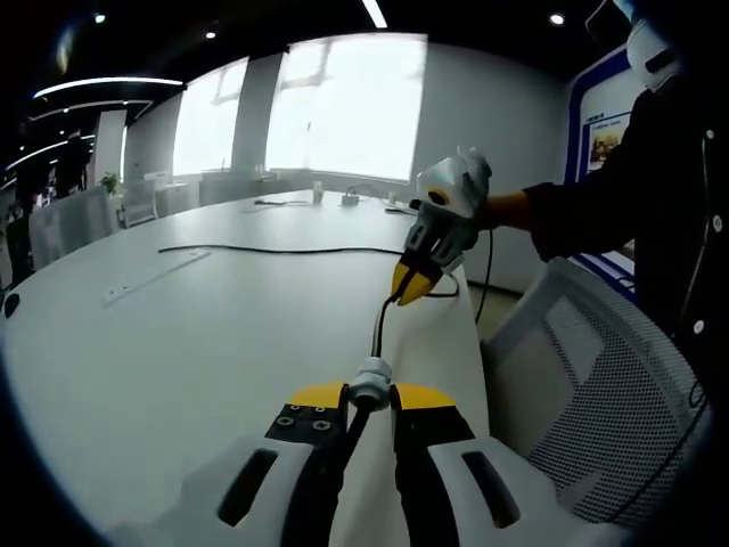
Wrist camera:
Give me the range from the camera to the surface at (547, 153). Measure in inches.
63.5 in
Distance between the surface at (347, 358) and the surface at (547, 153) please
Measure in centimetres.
254.1 cm
